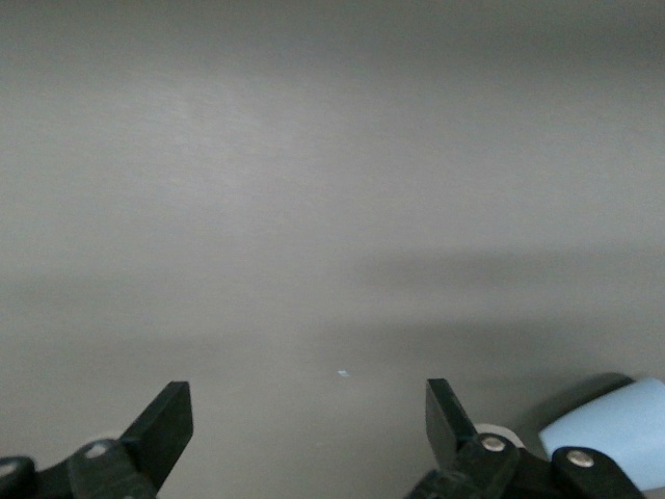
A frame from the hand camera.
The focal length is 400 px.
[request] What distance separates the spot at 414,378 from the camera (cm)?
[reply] ~38.0 cm.
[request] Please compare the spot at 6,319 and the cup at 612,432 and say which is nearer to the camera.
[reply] The cup at 612,432.
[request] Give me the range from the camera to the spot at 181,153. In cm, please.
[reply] ~35.7 cm.
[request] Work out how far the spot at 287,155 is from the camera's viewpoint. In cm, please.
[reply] ~35.4 cm.
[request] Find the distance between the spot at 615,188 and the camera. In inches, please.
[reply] ~13.7 in.
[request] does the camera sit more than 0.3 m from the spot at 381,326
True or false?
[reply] True.
